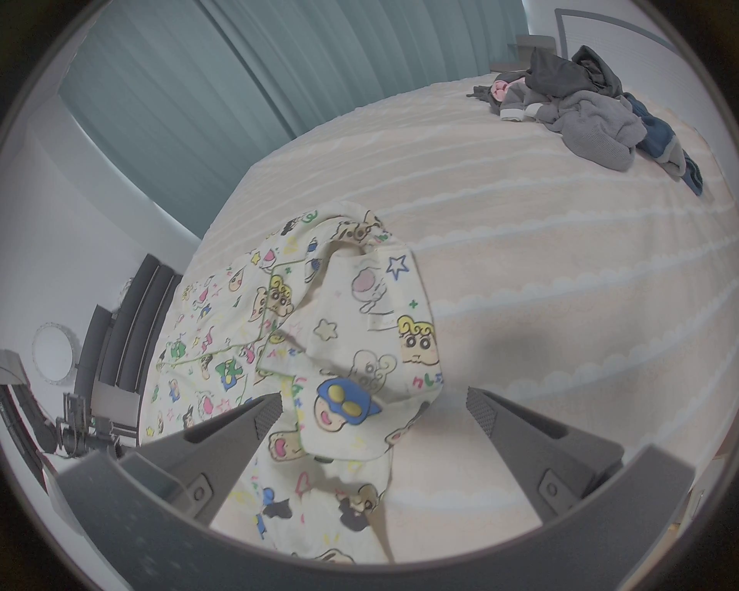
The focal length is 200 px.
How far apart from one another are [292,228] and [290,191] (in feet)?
0.875

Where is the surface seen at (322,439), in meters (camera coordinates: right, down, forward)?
(-0.035, 0.108, 0.127)

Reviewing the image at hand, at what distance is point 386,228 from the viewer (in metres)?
0.246

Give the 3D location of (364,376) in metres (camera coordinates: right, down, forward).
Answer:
(-0.004, 0.070, 0.164)

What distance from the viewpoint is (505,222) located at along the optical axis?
18.4 cm

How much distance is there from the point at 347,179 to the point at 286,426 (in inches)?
15.74

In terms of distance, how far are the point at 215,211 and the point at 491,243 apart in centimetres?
228.4

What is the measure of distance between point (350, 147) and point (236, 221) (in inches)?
15.92

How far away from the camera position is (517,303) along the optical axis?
0.477ft

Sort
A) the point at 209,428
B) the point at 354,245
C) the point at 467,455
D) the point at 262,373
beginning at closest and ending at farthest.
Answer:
the point at 209,428
the point at 467,455
the point at 262,373
the point at 354,245

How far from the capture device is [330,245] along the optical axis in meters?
0.204

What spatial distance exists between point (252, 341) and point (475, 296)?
0.254 metres

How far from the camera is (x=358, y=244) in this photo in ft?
0.687

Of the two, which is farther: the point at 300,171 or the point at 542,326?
the point at 300,171

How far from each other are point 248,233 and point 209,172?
156.6 cm

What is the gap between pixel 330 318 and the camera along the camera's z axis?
0.616ft

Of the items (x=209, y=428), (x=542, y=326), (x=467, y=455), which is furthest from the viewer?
(x=542, y=326)

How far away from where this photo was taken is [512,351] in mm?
131

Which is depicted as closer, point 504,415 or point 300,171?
point 504,415

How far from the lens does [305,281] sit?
0.713 ft

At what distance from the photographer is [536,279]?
0.146 metres

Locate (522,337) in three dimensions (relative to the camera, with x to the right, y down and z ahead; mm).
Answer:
(121, 33, 132)
